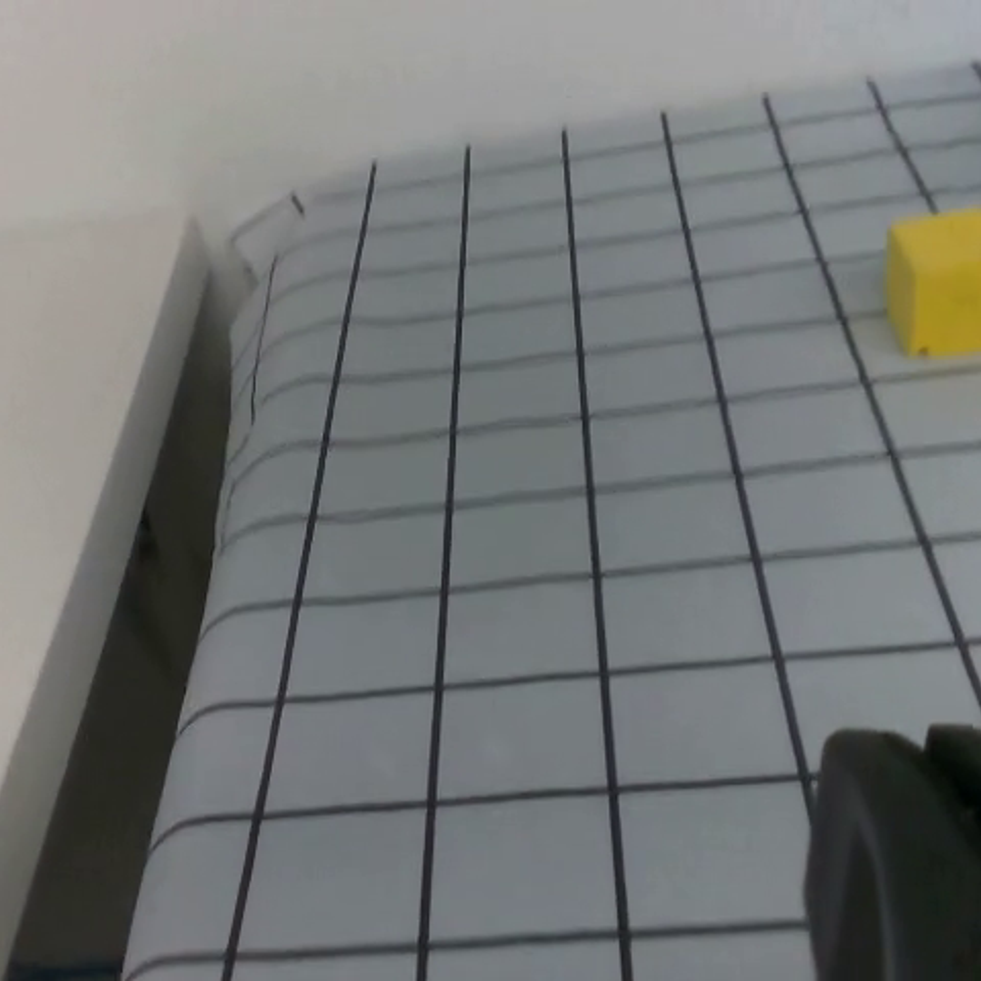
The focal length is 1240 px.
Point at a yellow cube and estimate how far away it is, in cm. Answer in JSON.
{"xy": [955, 278], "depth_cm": 44.1}
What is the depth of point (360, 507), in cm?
45.3
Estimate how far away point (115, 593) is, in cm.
50.2
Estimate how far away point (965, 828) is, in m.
0.09
